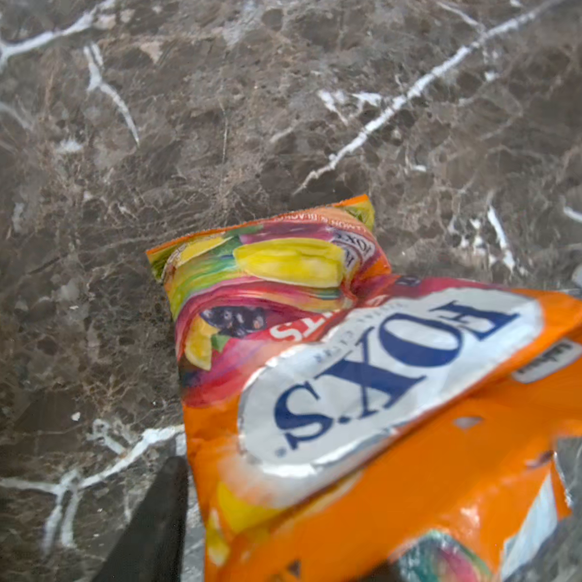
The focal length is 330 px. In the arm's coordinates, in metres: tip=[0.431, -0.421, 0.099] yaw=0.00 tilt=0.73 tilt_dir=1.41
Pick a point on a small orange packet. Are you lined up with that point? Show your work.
Small orange packet: at (411, 403)
Spot straight below the gripper: (243, 473)
Gap right in the picture ≈ 0.033 m
Gap up in the picture ≈ 0.020 m
Picture right, in the arm's axes = (cos(yaw), sin(yaw)) = (cos(0.00), sin(0.00)) = (1.000, 0.000)
Picture up, in the arm's axes = (-sin(yaw), cos(yaw)) = (0.000, 1.000)
Move = gap right · picture right + gap up · picture up = 0.033 · (1.000, 0.000) + 0.020 · (0.000, 1.000) = (0.033, 0.020) m
New position = tip + move = (0.431, -0.421) + (0.033, 0.020) = (0.464, -0.401) m
Distance to move = √(0.033² + 0.020²) = 0.039 m
Lined up (within 0.02 m)? 0.039 ≥ 0.02, so no
